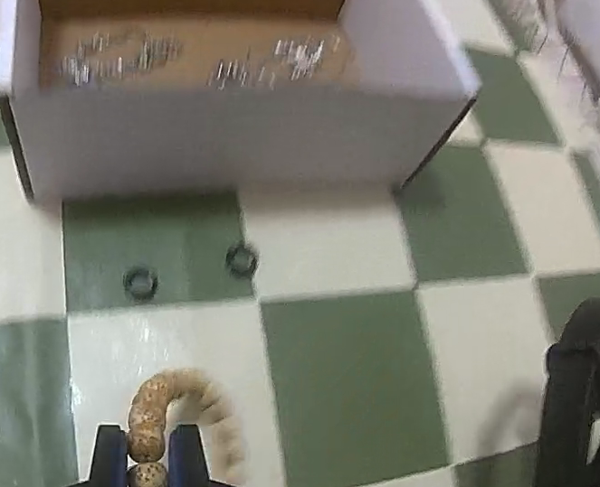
In this image, the depth of point 239,273 is roughly 0.231 metres.
The estimated depth of point 195,197 from the camera is 0.241 metres.
Seen from the camera, point 185,444 lies at a depth of 0.109 metres.
